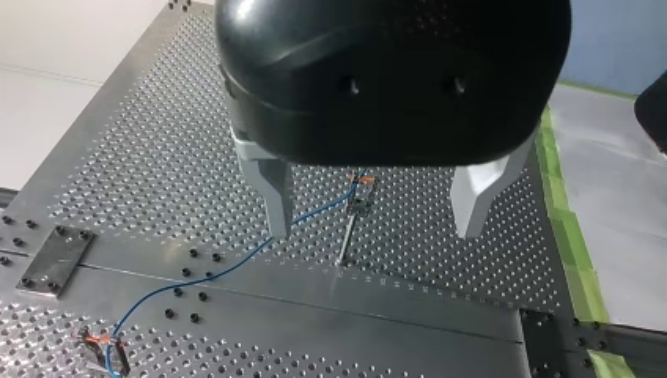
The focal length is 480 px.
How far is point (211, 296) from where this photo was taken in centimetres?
59.8

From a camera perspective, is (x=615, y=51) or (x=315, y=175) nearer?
(x=315, y=175)

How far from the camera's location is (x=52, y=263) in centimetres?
58.8

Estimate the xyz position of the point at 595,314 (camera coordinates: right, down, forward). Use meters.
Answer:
(0.360, 0.155, 0.674)

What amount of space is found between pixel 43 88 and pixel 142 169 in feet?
4.593

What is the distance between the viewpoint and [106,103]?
0.808 m

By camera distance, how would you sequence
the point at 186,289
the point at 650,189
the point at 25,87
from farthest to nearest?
the point at 25,87 → the point at 650,189 → the point at 186,289

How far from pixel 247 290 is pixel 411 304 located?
0.708 ft

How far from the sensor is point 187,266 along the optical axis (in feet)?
2.034

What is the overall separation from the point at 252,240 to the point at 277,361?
0.179 meters

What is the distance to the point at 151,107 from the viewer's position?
0.818 meters

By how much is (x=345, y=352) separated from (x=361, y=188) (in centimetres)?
19.8

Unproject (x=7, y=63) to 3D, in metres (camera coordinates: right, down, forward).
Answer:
(-1.262, -0.533, 1.814)

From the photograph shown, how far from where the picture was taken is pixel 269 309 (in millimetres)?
598

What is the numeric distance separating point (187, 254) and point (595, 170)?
2.457 feet

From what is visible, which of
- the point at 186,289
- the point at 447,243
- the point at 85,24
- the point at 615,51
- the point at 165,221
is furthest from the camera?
the point at 85,24

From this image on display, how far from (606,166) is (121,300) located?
871mm

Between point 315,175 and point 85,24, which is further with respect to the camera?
point 85,24

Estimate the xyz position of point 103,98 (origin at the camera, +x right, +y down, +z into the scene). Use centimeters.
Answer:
(-40.0, -17.9, 81.5)

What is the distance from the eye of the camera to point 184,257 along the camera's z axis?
2.064ft

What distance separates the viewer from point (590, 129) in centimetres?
100.3

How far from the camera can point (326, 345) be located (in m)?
0.578

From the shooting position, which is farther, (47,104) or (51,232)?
(47,104)
